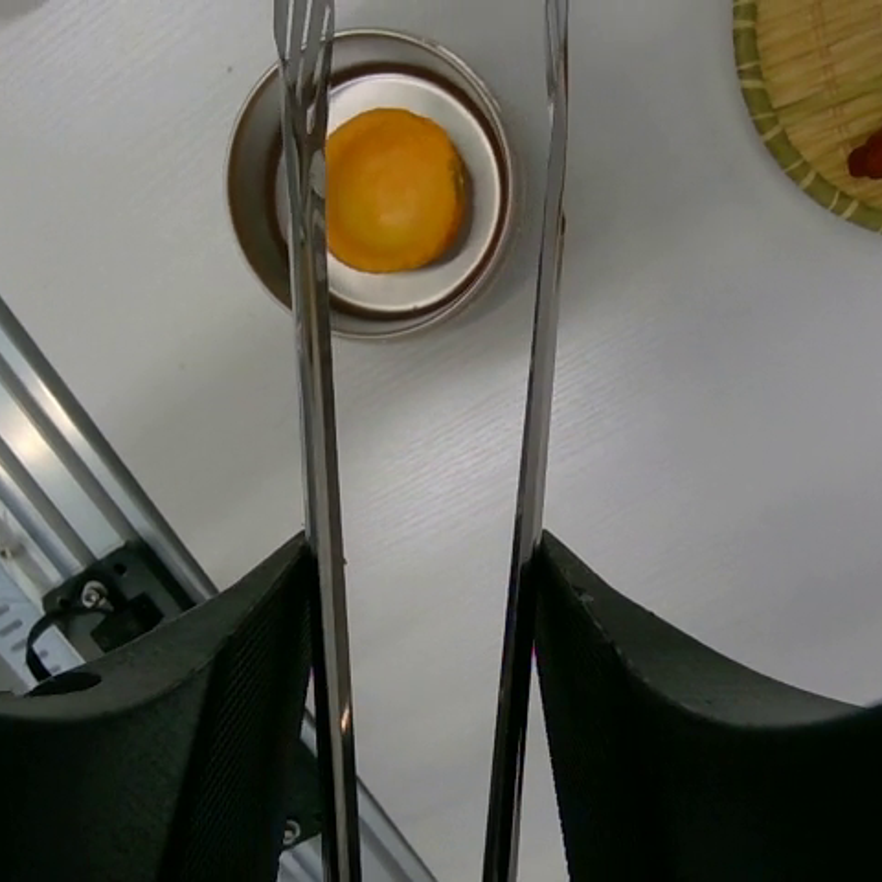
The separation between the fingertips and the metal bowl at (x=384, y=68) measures 22 cm.
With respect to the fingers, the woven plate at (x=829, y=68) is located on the right.
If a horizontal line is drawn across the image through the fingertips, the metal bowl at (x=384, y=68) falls above it.
